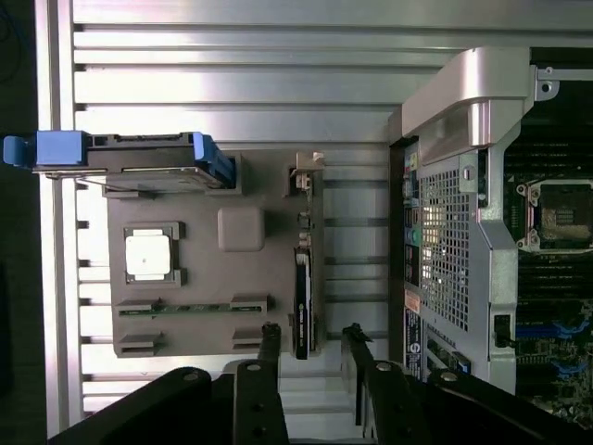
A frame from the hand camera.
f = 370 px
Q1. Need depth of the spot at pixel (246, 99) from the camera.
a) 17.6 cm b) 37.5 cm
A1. b)

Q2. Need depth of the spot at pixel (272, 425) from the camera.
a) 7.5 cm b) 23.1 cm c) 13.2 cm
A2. a)

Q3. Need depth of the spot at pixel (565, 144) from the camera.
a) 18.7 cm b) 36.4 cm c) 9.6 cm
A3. b)

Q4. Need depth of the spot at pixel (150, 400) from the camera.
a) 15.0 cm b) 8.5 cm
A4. b)

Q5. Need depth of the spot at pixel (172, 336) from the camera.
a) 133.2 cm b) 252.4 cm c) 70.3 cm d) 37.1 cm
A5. d)

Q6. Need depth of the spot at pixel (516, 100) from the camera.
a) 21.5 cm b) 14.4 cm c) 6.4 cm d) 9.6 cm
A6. a)

